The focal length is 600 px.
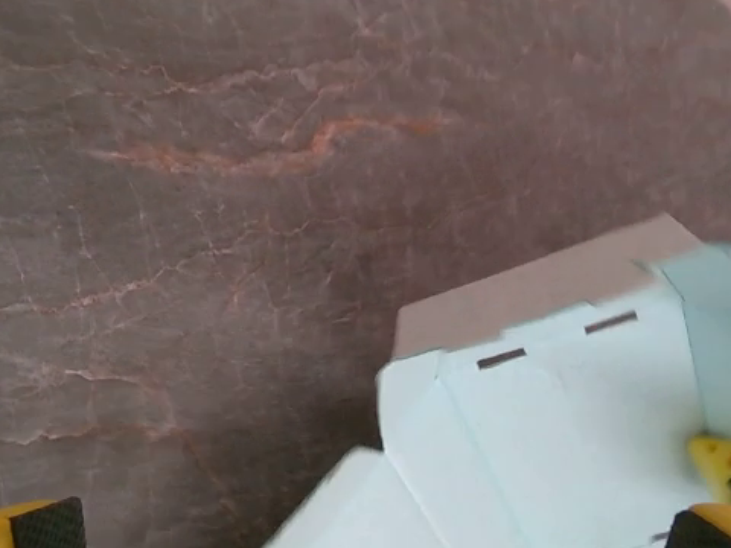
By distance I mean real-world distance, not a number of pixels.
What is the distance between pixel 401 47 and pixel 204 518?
9.47 inches

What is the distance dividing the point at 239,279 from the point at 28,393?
86 millimetres

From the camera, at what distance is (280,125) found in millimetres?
265

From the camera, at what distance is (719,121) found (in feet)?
1.688

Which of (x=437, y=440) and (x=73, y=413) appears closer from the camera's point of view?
(x=73, y=413)

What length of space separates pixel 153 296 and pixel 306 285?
6.6 cm

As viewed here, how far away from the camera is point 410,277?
0.294 metres

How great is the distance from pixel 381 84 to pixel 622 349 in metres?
0.169

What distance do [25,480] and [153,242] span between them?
3.60 inches

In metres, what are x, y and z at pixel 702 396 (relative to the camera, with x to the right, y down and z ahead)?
(0.140, 0.051, 0.243)

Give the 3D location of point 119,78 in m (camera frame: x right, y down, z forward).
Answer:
(-0.092, -0.073, 0.228)

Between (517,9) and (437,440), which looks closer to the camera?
(437,440)

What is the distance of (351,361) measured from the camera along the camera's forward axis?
26.8 cm

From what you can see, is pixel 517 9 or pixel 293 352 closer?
pixel 293 352

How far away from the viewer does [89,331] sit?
20.8 centimetres

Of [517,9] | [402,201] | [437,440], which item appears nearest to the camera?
[437,440]

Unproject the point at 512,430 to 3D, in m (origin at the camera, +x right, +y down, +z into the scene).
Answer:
(0.066, 0.070, 0.264)

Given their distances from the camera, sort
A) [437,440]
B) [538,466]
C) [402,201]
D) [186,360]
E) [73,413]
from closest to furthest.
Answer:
[73,413]
[186,360]
[437,440]
[538,466]
[402,201]

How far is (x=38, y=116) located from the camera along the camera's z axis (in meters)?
0.210

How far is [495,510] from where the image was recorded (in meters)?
0.281

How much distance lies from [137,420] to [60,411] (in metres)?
0.026

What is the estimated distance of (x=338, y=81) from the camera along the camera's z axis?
11.29 inches

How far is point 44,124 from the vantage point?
8.29 inches
